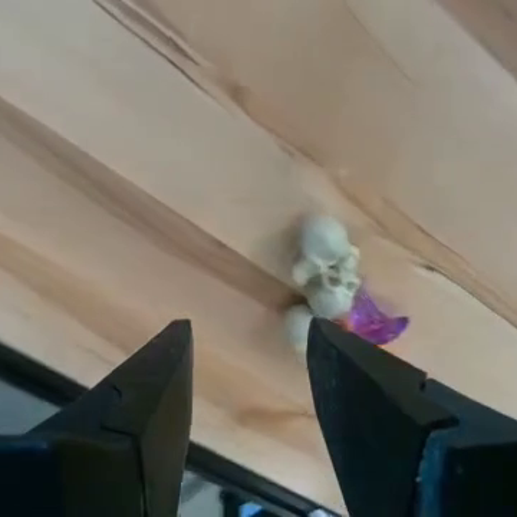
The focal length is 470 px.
Q1. Which way should the purple scrap near (372, 316) slide to reach the farther side edge of the photo, right or left?
A1. Left

Q2. One statement says the purple scrap near (372, 316) is right of the image centre; another says it is left. Which should be accepted, the first or the second?
A2. The first

